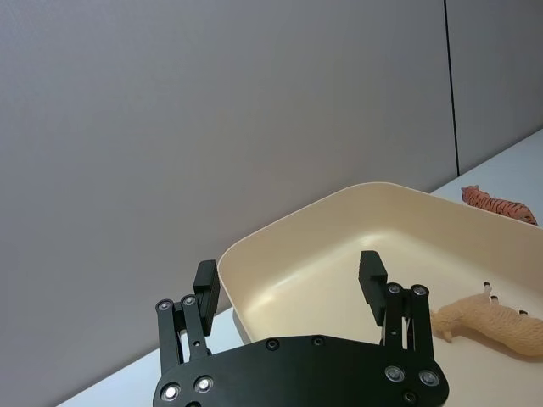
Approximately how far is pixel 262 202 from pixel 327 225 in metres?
0.093

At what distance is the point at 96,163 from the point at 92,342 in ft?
0.618

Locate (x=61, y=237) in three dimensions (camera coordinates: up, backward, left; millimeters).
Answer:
(-30, -304, 192)

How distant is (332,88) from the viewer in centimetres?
40.4

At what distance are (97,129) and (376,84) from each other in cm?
33.7

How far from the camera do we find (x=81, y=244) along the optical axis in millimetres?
314

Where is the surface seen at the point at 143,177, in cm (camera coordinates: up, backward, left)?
(2.7, -32.6, 12.4)

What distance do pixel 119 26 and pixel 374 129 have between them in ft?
1.066

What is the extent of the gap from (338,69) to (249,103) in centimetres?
12.5

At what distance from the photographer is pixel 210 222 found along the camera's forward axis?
37.4cm

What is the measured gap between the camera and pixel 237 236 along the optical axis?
15.59 inches

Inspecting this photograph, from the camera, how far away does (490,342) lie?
0.280 meters

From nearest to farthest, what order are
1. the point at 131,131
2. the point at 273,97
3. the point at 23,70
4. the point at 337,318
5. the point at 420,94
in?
the point at 23,70 → the point at 131,131 → the point at 337,318 → the point at 273,97 → the point at 420,94

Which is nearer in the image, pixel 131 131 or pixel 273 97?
pixel 131 131

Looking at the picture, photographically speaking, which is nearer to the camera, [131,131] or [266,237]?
[131,131]

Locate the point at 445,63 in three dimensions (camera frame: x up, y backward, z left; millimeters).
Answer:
(210, -490, -258)

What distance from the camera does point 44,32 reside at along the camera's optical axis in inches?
10.25

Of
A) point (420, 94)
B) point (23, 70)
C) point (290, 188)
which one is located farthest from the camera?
point (420, 94)

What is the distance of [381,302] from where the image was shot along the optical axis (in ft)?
0.498

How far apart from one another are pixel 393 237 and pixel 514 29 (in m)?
0.434

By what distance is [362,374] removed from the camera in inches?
4.37

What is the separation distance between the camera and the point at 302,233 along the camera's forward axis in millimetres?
413

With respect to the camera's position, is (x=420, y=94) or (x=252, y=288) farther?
(x=420, y=94)
